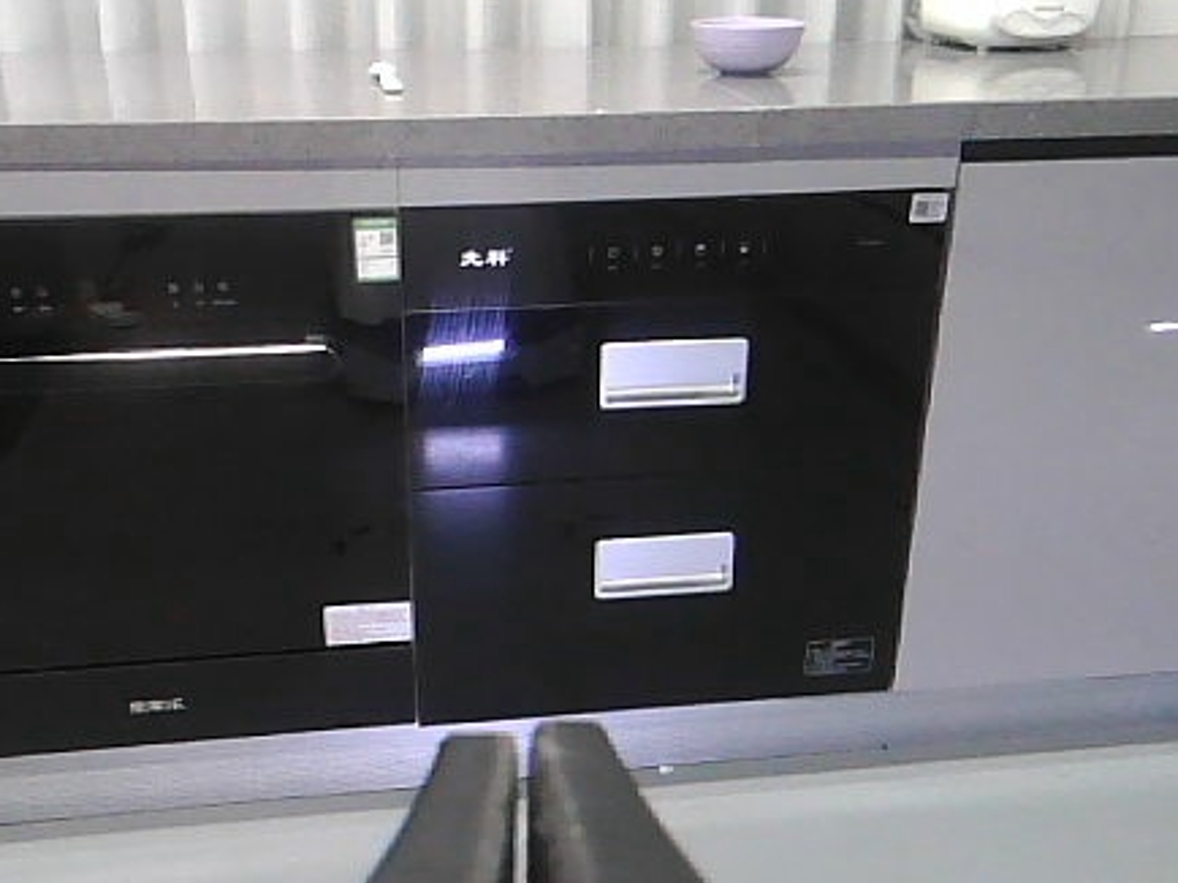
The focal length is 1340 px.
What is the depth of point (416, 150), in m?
1.314
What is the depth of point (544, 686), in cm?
159.2
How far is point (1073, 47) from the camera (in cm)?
180.0
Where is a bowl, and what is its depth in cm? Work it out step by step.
Pixel: (739, 44)
Endpoints: (696, 44), (796, 44)
Size in pixels = 796 - 696 = 100 px
True size ≈ 11.3 cm
Depth = focal length × true size / size in pixels = 1340 × 11.3 / 100 = 151.4 cm
